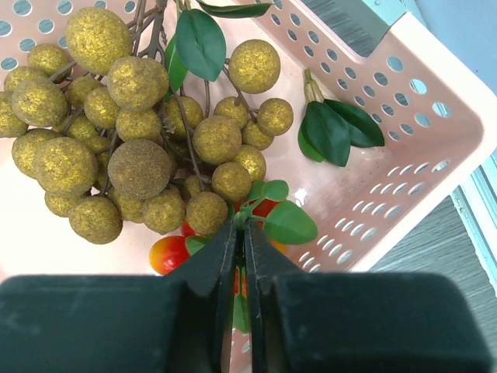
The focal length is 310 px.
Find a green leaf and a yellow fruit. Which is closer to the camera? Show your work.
Green leaf: pixel (200, 42), depth ≈ 15.8 cm
Yellow fruit: pixel (99, 39), depth ≈ 12.1 cm
Compare the depths: 12.1 < 15.8
Closer: yellow fruit
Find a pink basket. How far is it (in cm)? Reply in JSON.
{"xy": [433, 109], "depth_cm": 14.0}
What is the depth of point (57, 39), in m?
0.18
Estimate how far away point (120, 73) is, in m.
0.12
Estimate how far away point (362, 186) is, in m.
0.20
